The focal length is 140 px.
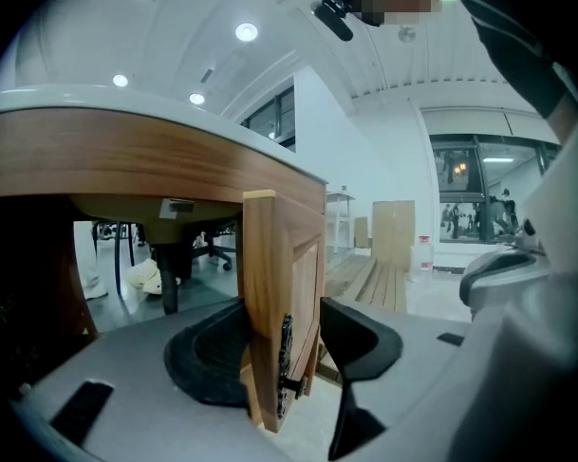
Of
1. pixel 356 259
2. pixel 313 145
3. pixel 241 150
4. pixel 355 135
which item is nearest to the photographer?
pixel 241 150

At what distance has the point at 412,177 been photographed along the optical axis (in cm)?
159.0

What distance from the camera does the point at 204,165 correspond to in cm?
12.1

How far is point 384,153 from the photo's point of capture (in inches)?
70.16

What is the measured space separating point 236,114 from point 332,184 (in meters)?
4.744

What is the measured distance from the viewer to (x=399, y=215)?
5.689 feet

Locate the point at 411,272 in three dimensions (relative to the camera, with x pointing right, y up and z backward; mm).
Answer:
(1426, -496, -1354)

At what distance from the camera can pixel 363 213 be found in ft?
6.855

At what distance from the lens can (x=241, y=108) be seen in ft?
13.048

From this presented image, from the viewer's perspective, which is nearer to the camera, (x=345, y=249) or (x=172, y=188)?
(x=172, y=188)

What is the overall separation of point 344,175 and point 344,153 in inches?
15.48

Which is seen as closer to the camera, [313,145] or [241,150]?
[241,150]

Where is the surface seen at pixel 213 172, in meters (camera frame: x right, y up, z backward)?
(-0.077, 0.060, -0.129)

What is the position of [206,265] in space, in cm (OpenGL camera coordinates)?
(-68.2, -28.8, -107.2)

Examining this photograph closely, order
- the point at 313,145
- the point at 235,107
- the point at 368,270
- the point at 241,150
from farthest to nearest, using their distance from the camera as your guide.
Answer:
the point at 235,107 → the point at 313,145 → the point at 368,270 → the point at 241,150

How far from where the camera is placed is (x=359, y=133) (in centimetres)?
196.8

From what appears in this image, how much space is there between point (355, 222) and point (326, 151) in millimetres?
1392

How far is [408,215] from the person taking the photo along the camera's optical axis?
1653mm

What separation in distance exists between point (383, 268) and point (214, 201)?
2.023 metres

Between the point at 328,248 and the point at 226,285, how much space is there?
1712mm

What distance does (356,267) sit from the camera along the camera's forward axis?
1.433 m

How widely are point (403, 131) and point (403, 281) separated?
211.5cm
